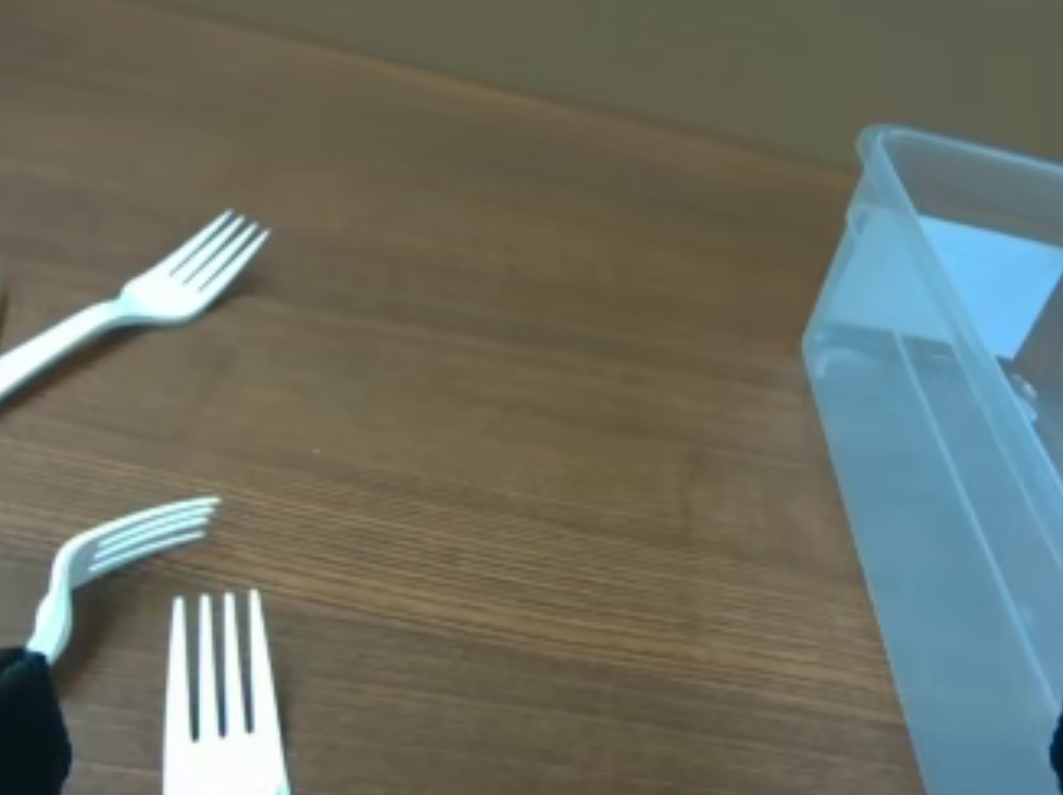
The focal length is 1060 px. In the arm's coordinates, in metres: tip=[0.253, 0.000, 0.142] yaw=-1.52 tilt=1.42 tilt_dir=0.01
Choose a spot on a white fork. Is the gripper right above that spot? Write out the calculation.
White fork: pixel (220, 737)
Going straight down, the gripper lands: below the picture
Error right in the picture ≈ -0.046 m
Error up in the picture ≈ 0.089 m
Picture right, in the arm's axes = (cos(yaw), sin(yaw)) = (cos(-1.52), sin(-1.52)) = (0.051, -0.999)
Picture up, in the arm's axes = (-sin(yaw), cos(yaw)) = (0.999, 0.051)
Move = error right × picture right + error up × picture up = -0.046 × (0.051, -0.999) + 0.089 × (0.999, 0.051) = (0.087, 0.050) m
Goal = tip + move = (0.253, 0.000) + (0.087, 0.050) = (0.340, 0.050) m
Distance to move = √(0.087² + 0.050²) = 0.100 m
Lined up (within 0.02 m)? 0.100 ≥ 0.02, so no
